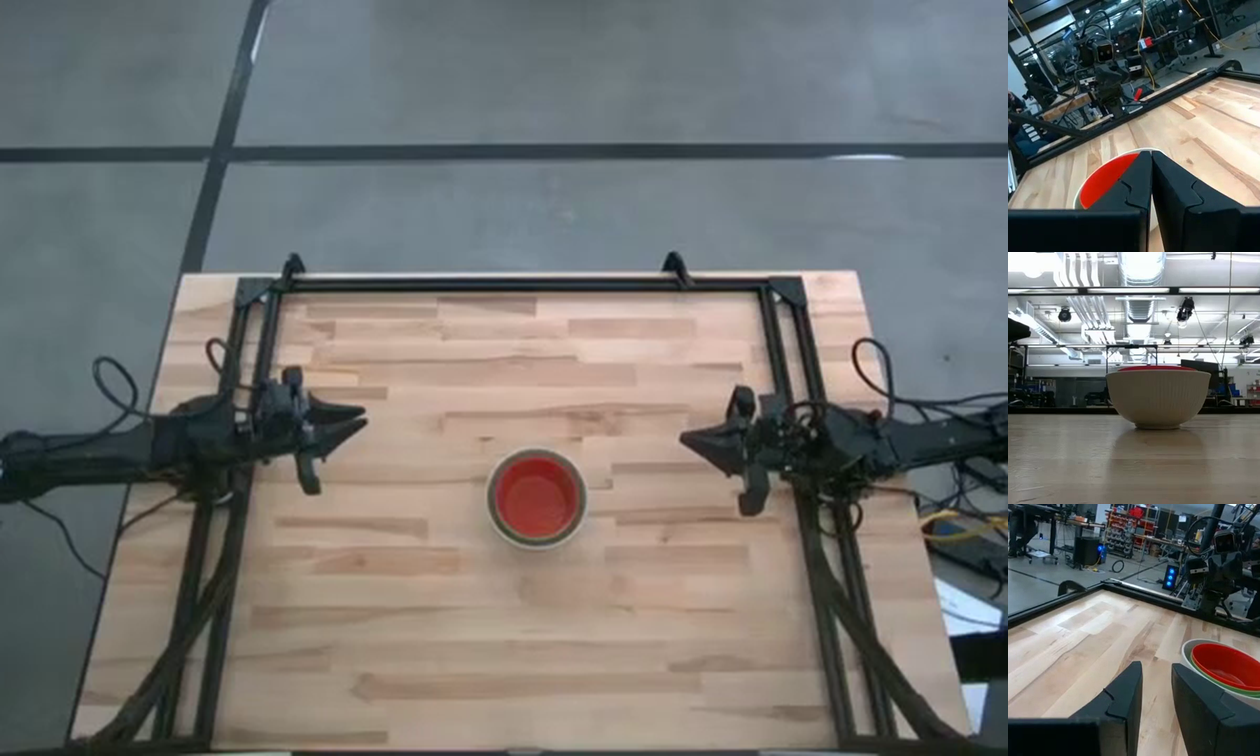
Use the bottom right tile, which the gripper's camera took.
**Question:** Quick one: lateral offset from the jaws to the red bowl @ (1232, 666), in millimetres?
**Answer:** Lining my fingers up with the red bowl @ (1232, 666) takes a sideways move of 155 mm right.

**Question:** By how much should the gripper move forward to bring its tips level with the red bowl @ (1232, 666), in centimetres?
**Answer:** Ignoring sideways offset, the red bowl @ (1232, 666) is ahead of the fingertips along the gripper's axis by 25.3 cm.

